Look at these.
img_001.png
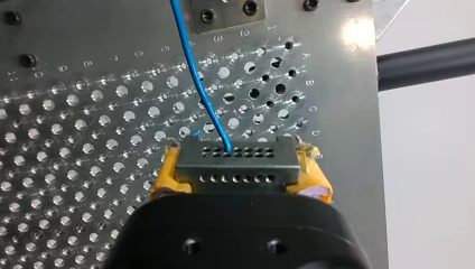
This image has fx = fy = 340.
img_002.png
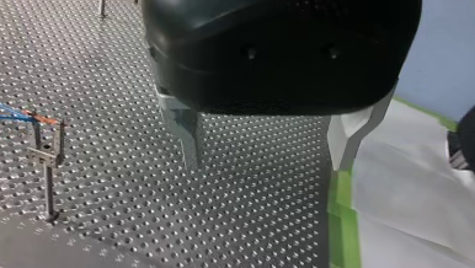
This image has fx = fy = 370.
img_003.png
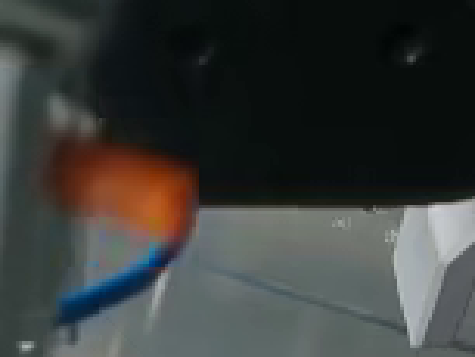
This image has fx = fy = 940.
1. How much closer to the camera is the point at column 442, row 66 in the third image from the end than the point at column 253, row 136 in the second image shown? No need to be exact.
16 in.
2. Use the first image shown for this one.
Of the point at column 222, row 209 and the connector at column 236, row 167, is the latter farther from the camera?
Yes.
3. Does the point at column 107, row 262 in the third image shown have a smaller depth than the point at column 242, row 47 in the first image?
No.
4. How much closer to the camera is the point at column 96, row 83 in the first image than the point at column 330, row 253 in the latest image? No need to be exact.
3 in.
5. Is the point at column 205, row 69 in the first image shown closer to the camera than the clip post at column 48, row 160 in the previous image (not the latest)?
Yes.
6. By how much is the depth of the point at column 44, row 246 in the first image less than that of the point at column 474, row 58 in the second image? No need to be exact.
26 in.
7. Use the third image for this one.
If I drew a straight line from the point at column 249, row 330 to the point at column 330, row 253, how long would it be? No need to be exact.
2 in.
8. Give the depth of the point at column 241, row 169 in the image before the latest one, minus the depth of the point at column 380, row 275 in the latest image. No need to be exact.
11 in.
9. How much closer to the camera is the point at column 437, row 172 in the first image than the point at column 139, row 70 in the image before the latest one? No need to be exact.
16 in.
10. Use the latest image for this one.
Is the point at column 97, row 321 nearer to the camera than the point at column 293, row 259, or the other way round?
The point at column 97, row 321.
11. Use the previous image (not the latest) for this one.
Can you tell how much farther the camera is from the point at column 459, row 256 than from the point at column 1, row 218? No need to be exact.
8 in.
